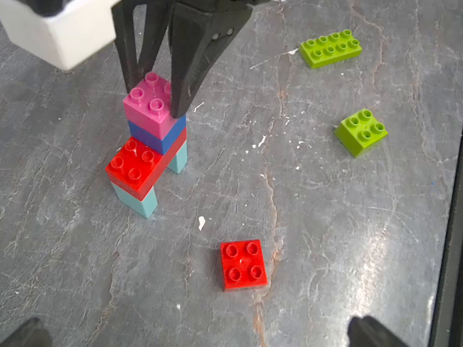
(1) In the camera image, the pink brick at (147, 103) is absent from which side of the loose red brick at (242, 263): left or right?
Solution: right
(2) If a laser dot intended for the pink brick at (147, 103) fell on the loose red brick at (242, 263), would the dot be off to the left or right of where it should be?
Solution: right
(3) If you had to point to where the blue brick at (155, 142) is, would you point right or left of centre?
Solution: left
